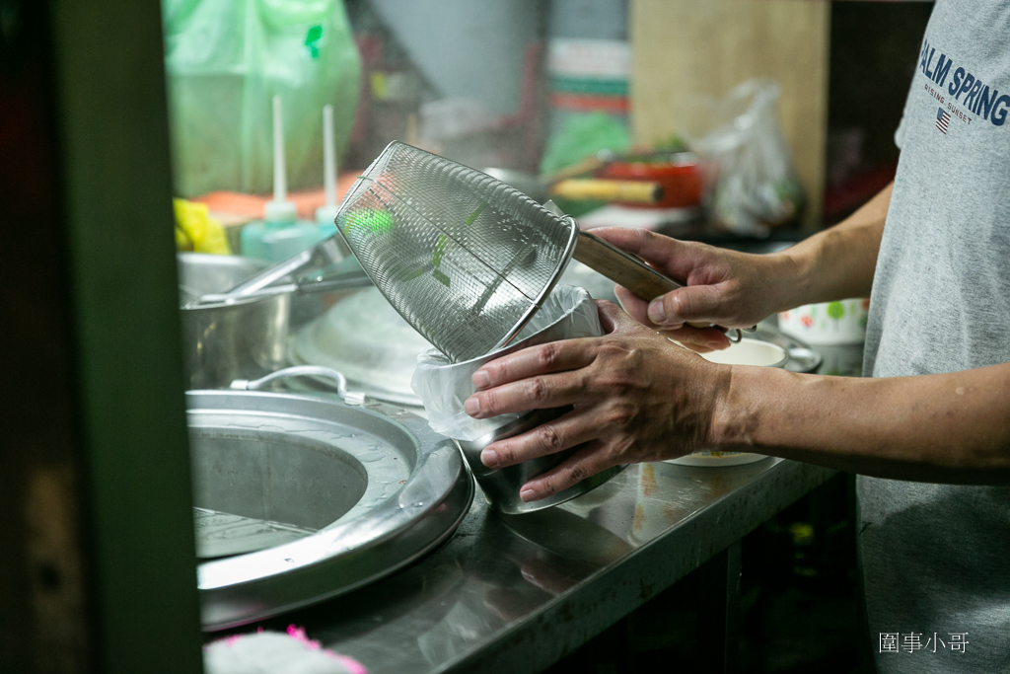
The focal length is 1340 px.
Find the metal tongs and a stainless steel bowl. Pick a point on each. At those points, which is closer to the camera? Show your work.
Metal tongs: pixel (304, 271), depth ≈ 122.7 cm
Stainless steel bowl: pixel (524, 471), depth ≈ 84.9 cm
Comparison: 84.9 < 122.7
Closer to the camera: stainless steel bowl
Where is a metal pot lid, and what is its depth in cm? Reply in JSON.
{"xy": [318, 492], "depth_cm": 96.0}
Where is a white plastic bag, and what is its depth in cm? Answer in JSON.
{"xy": [457, 377], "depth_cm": 83.7}
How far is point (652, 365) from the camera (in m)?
0.84
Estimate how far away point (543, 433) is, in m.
0.82
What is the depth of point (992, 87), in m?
0.96
